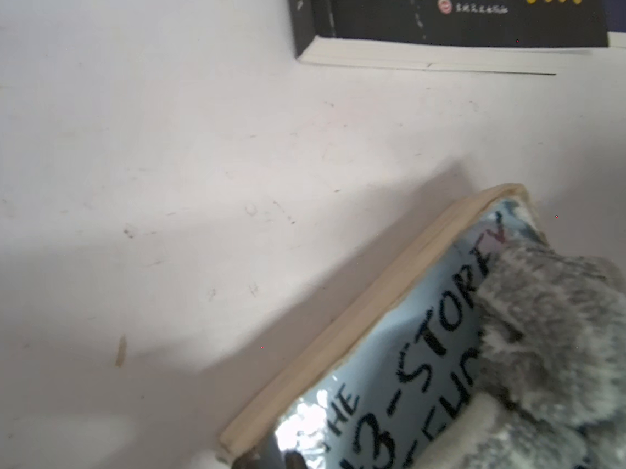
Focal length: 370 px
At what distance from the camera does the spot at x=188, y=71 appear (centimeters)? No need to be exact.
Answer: 12cm.
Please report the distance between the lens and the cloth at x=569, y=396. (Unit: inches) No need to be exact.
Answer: 3in.
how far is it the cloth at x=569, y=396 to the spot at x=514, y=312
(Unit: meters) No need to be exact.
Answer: 0.02m.
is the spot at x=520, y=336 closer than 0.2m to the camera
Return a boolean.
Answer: True
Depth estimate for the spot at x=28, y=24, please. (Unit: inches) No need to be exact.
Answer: 4in.
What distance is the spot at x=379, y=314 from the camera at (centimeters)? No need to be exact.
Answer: 12cm.
